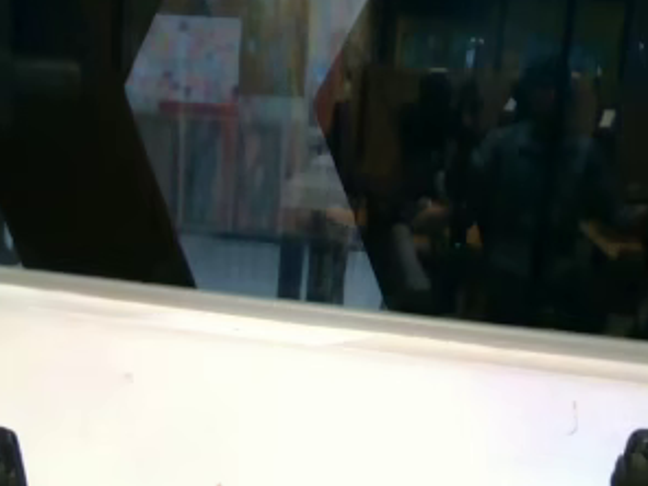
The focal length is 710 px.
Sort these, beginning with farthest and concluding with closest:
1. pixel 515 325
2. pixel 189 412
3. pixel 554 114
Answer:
pixel 189 412
pixel 515 325
pixel 554 114

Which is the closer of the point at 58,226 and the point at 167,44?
the point at 167,44

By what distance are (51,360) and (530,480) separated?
52.3 centimetres

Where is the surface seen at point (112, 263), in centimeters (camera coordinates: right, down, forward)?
(-23.3, 2.2, 77.9)

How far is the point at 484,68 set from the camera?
26.11 inches

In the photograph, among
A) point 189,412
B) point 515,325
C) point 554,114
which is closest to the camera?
point 554,114

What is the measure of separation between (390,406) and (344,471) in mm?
91

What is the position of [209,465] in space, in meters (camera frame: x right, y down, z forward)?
(-0.126, 0.241, 0.779)

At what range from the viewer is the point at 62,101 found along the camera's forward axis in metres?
0.75

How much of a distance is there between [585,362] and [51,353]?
1.831ft

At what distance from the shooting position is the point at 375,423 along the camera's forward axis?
73.7 cm

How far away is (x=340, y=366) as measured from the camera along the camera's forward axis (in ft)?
2.39

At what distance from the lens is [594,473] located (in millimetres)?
713

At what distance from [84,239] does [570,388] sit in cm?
52.9

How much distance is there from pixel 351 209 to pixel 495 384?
0.22 m

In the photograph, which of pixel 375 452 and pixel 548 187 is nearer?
pixel 548 187

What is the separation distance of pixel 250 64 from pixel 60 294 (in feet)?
1.07

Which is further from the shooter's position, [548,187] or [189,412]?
[189,412]

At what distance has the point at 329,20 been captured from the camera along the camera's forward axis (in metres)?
0.68

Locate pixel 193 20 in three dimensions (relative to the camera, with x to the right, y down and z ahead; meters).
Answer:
(-0.131, -0.223, 0.702)

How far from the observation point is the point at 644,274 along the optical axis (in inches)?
26.78

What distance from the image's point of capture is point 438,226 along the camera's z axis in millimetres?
704

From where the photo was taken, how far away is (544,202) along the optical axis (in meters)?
0.68
